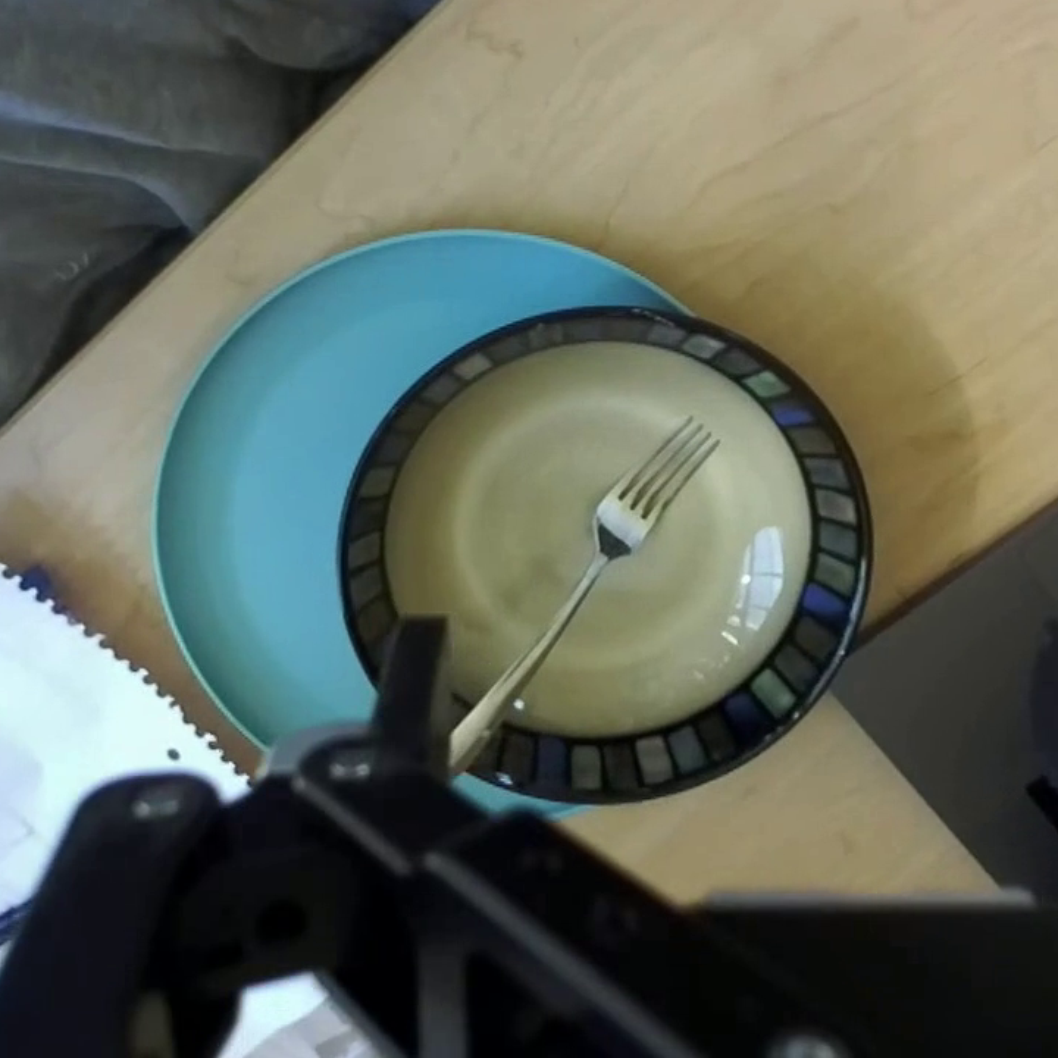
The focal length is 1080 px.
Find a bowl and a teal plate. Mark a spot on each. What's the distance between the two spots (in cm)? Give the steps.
Bowl: at (482, 515), depth ≈ 43.9 cm
Teal plate: at (252, 441), depth ≈ 43.6 cm
Gap across the image ≈ 9.8 cm
Depth gap = 43.9 − 43.6 = 0.3 cm
Straight-line distance = √(gap across the image² + depth gap²) = √(9.8² + 0.3²) = 9.8 cm
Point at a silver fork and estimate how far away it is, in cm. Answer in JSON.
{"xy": [582, 587], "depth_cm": 44.2}
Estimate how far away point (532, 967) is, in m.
0.083
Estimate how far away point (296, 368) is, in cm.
42.7
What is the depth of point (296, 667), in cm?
46.9
